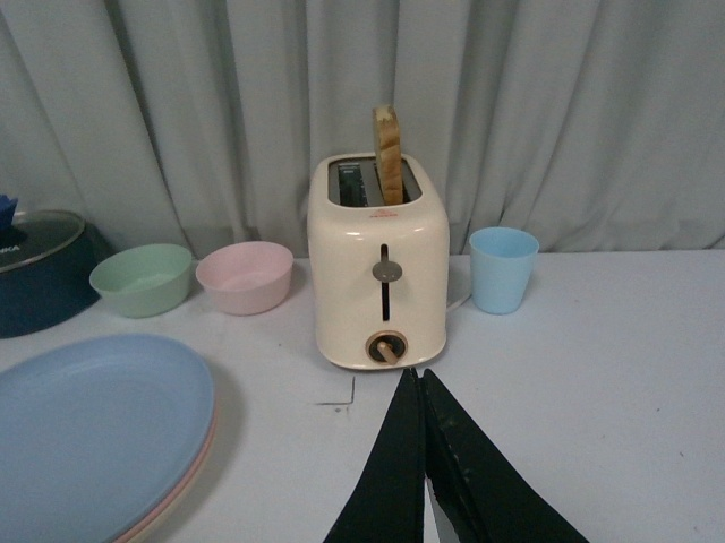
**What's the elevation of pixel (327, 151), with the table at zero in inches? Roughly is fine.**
7 inches

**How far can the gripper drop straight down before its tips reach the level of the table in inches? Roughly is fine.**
10 inches

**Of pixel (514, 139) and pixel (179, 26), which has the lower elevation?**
pixel (514, 139)

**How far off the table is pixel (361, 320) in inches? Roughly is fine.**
3 inches

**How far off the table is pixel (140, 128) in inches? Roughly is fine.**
8 inches

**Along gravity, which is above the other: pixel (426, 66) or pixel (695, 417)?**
pixel (426, 66)

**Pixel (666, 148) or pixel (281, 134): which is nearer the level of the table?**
pixel (666, 148)

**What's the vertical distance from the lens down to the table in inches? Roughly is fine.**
13 inches

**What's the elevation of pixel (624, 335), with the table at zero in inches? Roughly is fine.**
0 inches

